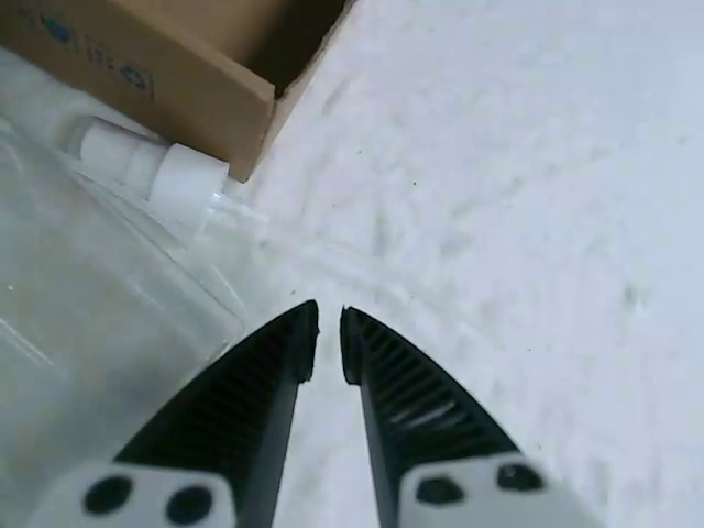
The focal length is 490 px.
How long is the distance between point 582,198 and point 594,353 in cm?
6.9

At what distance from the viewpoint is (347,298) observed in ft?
0.569

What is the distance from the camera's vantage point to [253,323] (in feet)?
0.531

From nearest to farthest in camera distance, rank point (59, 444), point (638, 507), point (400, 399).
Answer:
point (400, 399) → point (59, 444) → point (638, 507)

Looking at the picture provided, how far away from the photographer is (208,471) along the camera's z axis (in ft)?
0.266

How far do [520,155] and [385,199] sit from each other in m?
0.070

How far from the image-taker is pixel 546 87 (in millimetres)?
234

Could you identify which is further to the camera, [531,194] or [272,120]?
[531,194]

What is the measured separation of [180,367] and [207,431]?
0.218ft

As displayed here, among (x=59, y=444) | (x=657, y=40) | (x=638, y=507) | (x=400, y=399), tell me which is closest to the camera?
(x=400, y=399)

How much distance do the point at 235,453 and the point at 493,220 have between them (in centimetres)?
14.9

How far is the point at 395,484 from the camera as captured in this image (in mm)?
80

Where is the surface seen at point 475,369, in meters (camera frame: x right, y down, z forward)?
(0.042, 0.039, 0.183)

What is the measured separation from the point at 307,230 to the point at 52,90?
0.092 m

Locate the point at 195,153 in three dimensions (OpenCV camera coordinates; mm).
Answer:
(-52, -35, 156)

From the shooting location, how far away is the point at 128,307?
0.151 metres

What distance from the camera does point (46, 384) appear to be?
0.138 meters

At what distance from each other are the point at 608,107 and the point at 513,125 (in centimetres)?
6.1

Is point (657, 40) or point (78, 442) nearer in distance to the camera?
point (78, 442)

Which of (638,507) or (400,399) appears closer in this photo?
(400,399)

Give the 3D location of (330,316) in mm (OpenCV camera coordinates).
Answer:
(-11, 18, 170)

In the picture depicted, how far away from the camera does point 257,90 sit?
12.1cm

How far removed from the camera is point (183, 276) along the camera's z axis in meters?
0.159
